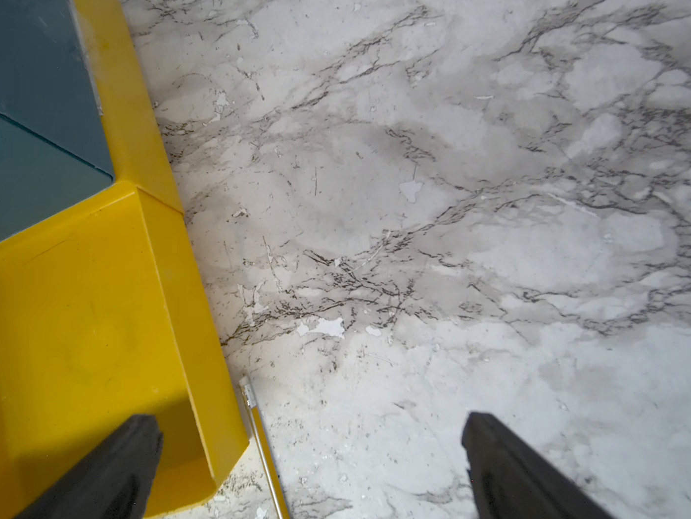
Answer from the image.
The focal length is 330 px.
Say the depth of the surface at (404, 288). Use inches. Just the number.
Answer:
9.3
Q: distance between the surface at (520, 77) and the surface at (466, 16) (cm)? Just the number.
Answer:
6.0
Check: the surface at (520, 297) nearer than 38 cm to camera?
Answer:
Yep
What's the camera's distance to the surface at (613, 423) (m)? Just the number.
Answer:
0.223
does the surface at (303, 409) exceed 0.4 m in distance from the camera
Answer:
Nope
